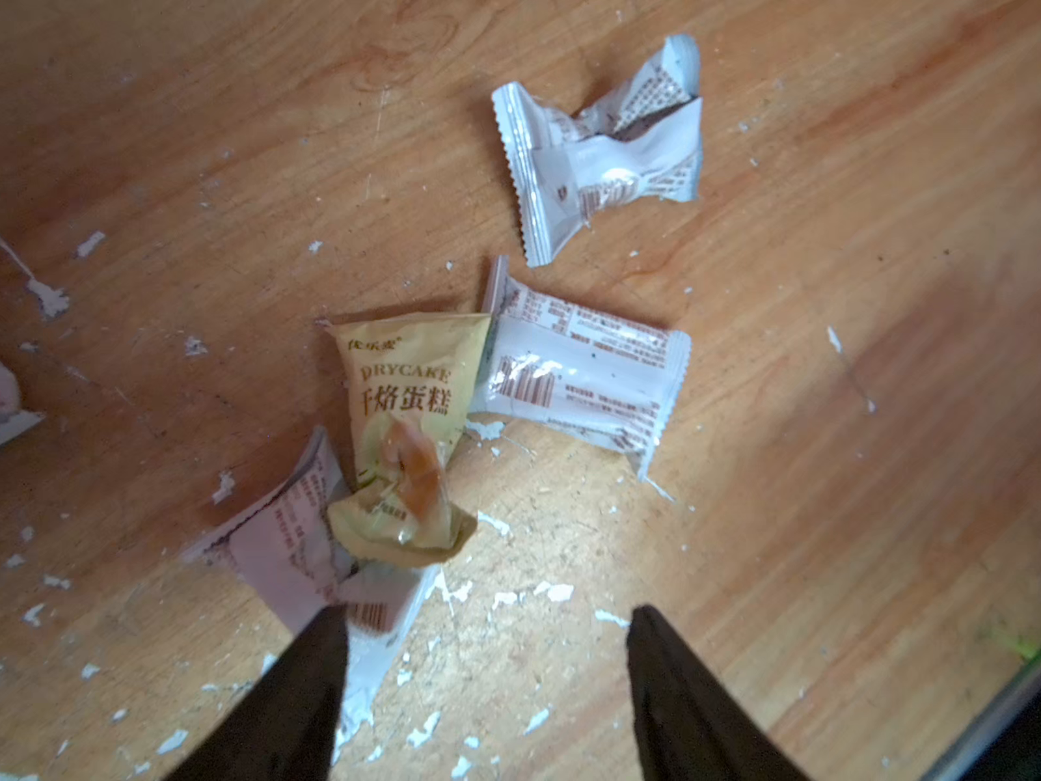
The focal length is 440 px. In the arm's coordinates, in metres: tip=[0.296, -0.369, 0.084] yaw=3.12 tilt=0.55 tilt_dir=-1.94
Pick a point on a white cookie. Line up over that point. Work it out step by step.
White cookie: at (284, 547)
Going straight down, the gripper lands at: (456, 566)
Offset right in the image ~ -0.052 m
Offset up in the image ~ 0.003 m
Image right, in the arm's axes = (cos(yaw), sin(yaw)) = (cos(3.12), sin(3.12)) = (-1.000, 0.022)
Image up, in the arm's axes = (-sin(yaw), cos(yaw)) = (-0.022, -1.000)
Move = offset right * image right + offset up * image up = -0.052 * (-1.000, 0.022) + 0.003 * (-0.022, -1.000) = (0.052, -0.004) m
Target = tip + move = (0.296, -0.369) + (0.052, -0.004) = (0.348, -0.373) m
Distance to move = sqrt(0.052**2 + (-0.004)**2) = 0.052 m
Lined up before moving (within 0.02 m)? 0.052 >= 0.02, so no
